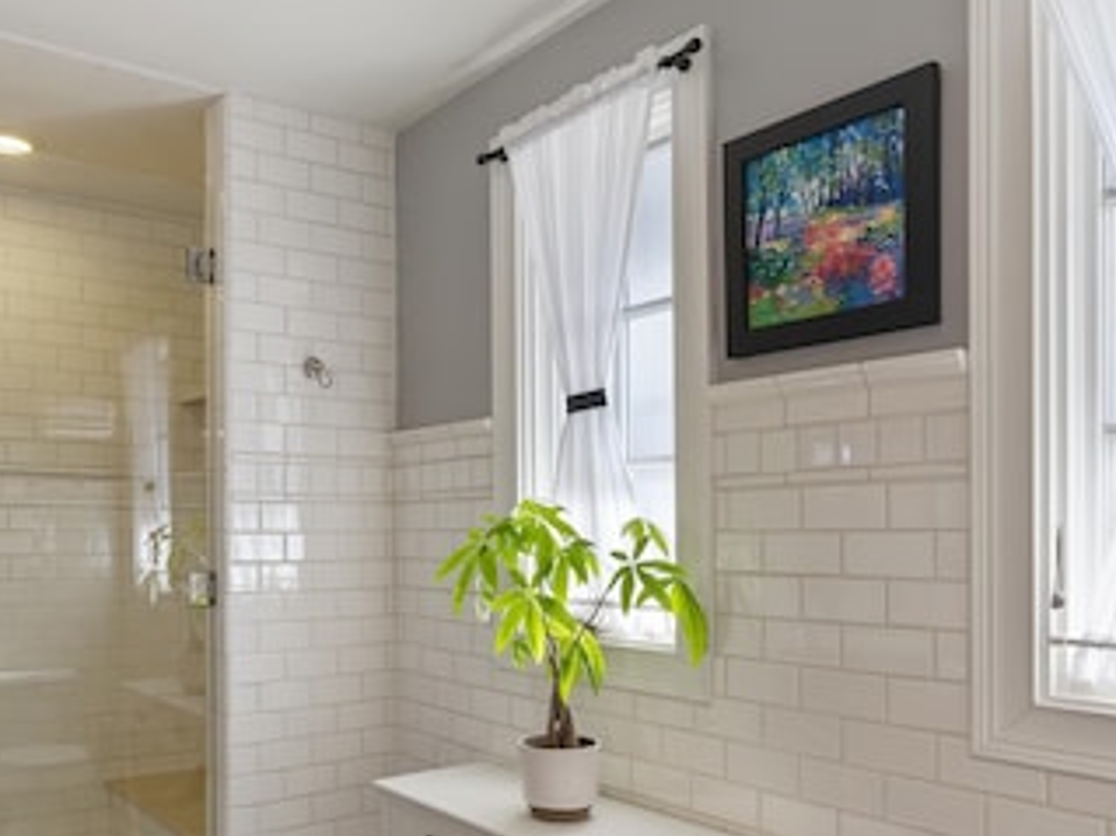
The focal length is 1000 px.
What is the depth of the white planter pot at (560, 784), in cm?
205.7
